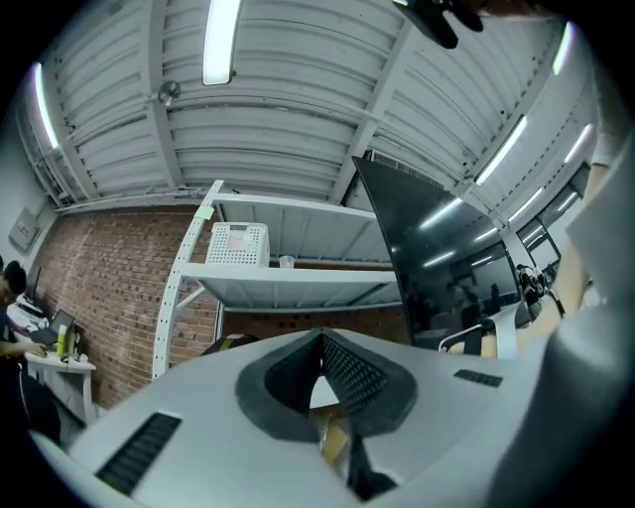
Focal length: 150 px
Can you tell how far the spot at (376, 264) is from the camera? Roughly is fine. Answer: It's 152 centimeters away.
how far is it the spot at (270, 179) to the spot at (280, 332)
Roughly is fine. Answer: It's about 163 centimeters.
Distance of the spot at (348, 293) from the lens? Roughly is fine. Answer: Somewhere near 92 centimeters.
